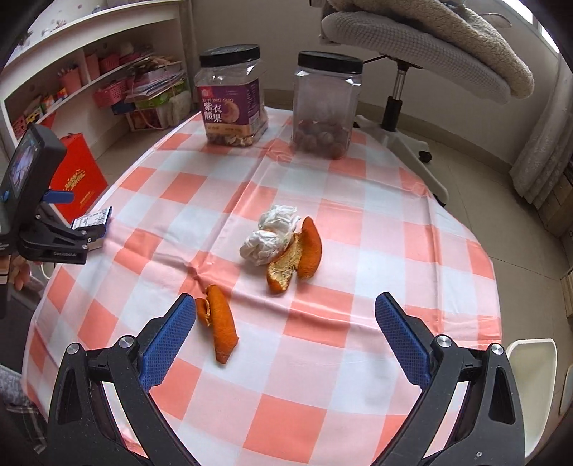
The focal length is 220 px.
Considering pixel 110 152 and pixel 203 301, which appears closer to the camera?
pixel 203 301

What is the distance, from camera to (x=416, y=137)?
3.112 ft

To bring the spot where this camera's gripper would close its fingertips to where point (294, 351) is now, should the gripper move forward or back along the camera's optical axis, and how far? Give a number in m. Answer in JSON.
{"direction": "forward", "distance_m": 0.039}

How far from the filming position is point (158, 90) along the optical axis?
774 millimetres

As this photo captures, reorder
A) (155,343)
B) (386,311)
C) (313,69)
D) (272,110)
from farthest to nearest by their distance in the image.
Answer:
(272,110), (313,69), (386,311), (155,343)

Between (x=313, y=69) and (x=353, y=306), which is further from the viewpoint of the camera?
(x=313, y=69)

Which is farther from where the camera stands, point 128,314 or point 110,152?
point 110,152

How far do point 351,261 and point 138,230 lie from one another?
264 millimetres

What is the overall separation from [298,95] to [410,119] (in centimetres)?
102.3

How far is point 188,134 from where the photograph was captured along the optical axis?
38.0 centimetres

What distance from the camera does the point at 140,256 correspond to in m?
0.218

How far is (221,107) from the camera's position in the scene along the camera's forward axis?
0.934 ft

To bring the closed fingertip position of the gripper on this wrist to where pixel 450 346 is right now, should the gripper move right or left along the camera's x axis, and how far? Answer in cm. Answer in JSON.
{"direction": "right", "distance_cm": 6.1}

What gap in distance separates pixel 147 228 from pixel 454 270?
1.267 ft

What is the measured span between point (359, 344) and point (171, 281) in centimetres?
19.2

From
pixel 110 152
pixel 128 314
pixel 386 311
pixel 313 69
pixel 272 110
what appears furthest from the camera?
pixel 110 152

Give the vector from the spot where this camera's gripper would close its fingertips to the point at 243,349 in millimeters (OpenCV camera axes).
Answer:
(-38, 62, 39)

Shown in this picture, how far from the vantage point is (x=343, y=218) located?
0.254 metres

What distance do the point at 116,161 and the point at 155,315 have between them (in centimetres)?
107.2

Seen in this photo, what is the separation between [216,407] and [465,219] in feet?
2.894

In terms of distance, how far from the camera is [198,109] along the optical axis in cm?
108.2

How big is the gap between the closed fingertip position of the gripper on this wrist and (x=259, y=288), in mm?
78

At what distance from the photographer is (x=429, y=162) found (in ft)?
2.637

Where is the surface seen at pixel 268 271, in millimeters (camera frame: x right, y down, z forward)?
(-16, 33, 193)

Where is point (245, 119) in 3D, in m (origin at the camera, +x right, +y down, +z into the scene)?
(-0.063, -0.175, 0.299)

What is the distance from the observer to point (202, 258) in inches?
8.52

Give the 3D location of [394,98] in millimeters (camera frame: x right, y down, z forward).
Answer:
(332, -417, 524)
